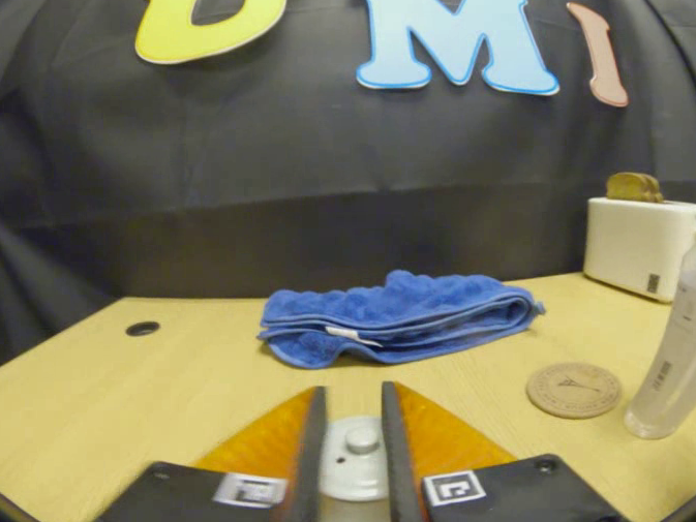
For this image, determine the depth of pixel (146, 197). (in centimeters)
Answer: Roughly 51.5 centimeters from the viewpoint.
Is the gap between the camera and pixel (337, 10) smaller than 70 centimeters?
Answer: yes
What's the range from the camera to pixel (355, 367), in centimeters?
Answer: Close to 35.8 centimeters.
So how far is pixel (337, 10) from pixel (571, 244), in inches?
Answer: The distance is about 26.9 inches.
